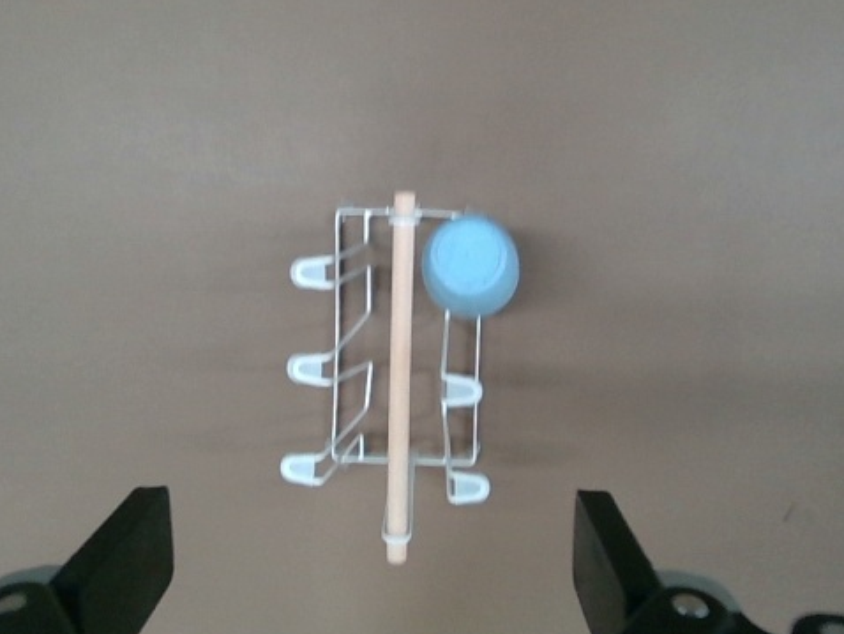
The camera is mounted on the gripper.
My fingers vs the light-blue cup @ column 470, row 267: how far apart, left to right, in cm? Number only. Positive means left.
-4.8
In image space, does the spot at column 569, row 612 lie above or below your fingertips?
below
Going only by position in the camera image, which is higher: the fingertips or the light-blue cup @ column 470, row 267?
the light-blue cup @ column 470, row 267
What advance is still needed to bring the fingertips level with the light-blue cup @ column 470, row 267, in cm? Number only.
31.6
